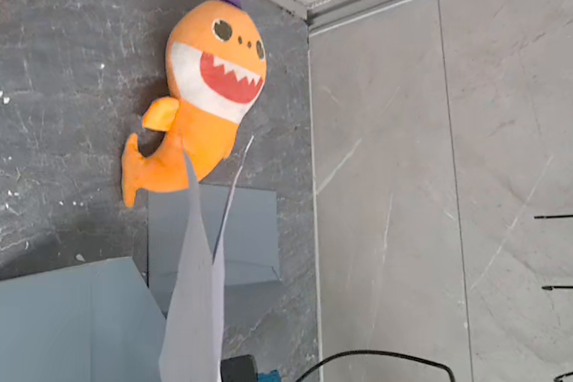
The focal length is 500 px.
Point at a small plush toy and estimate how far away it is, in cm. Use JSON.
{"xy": [213, 45], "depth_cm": 50.7}
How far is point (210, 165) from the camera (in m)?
0.531
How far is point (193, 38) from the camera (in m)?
0.507
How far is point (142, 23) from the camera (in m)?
0.549
